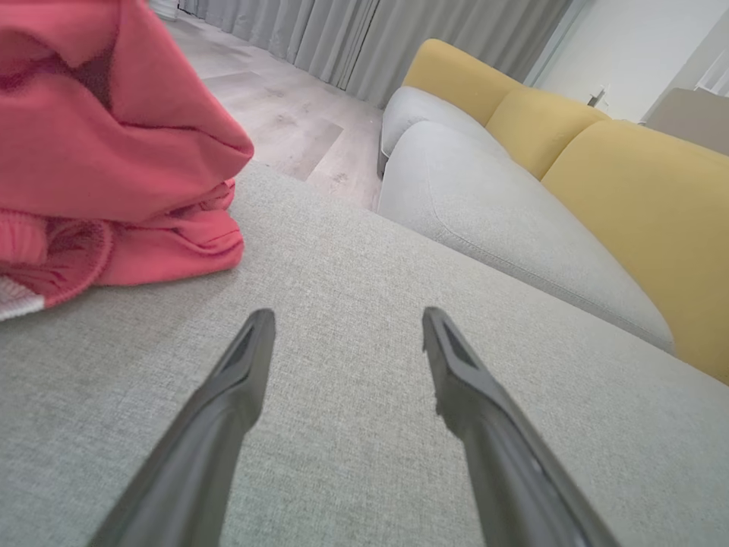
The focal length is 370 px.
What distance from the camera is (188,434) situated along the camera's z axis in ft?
0.21

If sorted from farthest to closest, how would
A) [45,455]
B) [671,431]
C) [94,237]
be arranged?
[671,431]
[94,237]
[45,455]

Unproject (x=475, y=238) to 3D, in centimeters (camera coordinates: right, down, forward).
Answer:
(18.6, -5.8, 63.3)

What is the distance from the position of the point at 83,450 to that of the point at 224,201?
17.2 cm

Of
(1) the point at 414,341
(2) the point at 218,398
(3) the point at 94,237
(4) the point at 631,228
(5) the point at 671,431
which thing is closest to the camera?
(2) the point at 218,398

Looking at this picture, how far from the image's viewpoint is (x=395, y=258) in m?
0.34

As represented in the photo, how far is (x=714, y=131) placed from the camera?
1286 millimetres

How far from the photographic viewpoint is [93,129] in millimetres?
134

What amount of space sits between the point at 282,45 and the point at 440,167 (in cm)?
304.0

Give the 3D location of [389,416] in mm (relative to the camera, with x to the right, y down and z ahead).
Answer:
(13, 75, 192)

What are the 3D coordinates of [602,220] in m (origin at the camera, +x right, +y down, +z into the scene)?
(0.708, -0.156, 1.133)

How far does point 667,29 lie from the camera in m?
1.73

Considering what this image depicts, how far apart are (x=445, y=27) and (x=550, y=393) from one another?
3.57 metres

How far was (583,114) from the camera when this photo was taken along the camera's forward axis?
1566mm

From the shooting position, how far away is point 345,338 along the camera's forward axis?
0.728ft

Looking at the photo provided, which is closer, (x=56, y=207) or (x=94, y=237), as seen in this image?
(x=56, y=207)

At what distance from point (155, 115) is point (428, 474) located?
205 mm

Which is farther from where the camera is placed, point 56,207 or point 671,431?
point 671,431

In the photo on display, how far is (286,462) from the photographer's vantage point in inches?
6.02

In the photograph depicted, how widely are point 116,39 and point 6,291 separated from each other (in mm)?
112

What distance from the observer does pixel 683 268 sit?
819 millimetres

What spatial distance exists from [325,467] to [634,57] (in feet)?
8.17

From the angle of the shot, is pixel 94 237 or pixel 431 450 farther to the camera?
pixel 431 450
